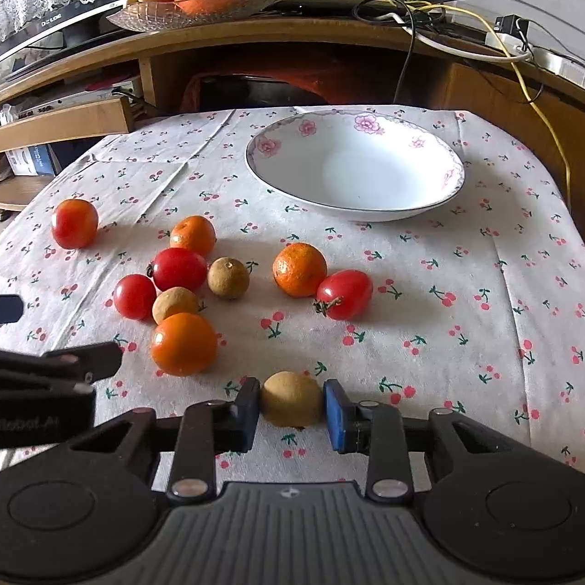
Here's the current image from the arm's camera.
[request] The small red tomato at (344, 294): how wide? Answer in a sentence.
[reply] My estimate is 2.9 cm.
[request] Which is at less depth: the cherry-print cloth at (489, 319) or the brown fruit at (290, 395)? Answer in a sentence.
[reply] It looks like the brown fruit is nearer.
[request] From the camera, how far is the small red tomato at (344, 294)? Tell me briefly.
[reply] 18.6 cm from the camera.
